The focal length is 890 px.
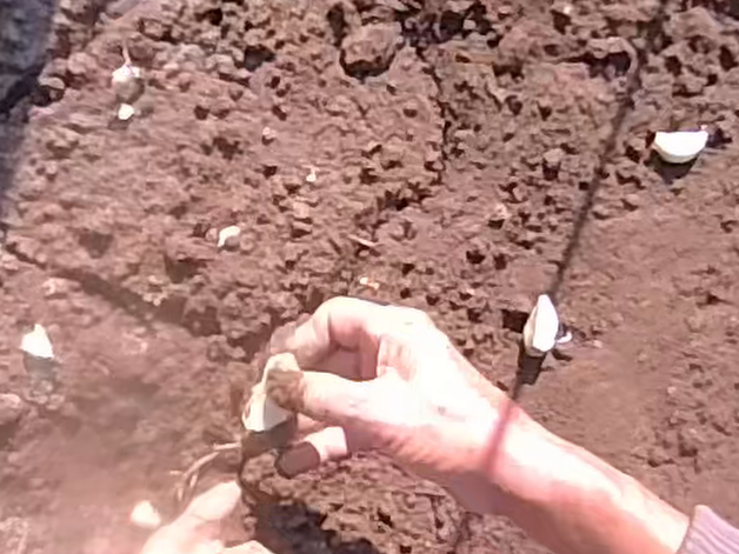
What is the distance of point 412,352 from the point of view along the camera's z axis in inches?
15.31

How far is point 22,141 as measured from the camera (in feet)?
1.806

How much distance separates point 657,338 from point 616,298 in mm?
37

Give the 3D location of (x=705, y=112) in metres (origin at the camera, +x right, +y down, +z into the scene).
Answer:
(0.221, -0.109, 0.574)

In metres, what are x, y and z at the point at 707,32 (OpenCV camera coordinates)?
(0.222, -0.161, 0.572)

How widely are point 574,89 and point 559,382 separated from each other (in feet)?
0.618

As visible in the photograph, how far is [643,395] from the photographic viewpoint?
55.6 cm

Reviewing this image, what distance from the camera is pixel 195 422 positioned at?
1.755ft

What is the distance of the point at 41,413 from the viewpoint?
0.540 meters

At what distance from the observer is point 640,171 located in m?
0.570

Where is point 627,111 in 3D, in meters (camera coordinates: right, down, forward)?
(0.167, -0.108, 0.568)

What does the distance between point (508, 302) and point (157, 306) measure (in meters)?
0.214

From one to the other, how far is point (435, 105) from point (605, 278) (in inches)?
6.08

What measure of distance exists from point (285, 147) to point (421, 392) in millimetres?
232

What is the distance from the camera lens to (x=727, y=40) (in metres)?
0.575

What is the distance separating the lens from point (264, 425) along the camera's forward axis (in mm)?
425

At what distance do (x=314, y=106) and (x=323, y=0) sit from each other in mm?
68

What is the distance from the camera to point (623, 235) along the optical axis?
0.567 metres
